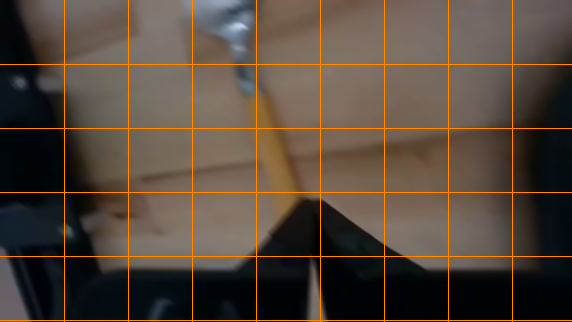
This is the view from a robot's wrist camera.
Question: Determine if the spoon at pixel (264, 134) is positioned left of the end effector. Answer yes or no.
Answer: Yes

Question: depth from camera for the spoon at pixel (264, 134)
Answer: 16.5 cm

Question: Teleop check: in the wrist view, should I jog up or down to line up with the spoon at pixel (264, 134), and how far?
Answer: 1.4 cm up

